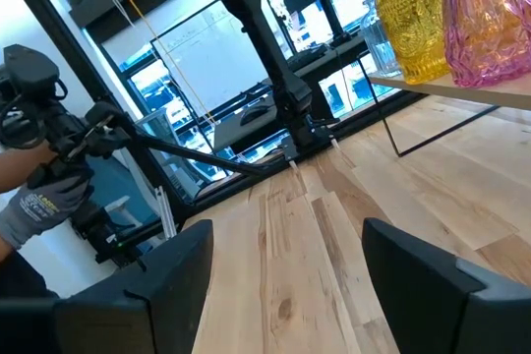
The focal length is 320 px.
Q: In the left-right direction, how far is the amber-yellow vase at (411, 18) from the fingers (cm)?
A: right 13.8cm
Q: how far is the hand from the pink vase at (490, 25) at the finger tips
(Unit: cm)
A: roughly 22.7cm
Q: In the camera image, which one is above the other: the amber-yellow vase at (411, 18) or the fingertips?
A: the amber-yellow vase at (411, 18)
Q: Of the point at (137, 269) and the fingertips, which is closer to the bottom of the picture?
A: the point at (137, 269)
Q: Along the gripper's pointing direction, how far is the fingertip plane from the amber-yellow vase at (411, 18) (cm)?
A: roughly 25.1cm
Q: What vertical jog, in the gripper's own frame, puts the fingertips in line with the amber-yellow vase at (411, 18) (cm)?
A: up 9.3cm
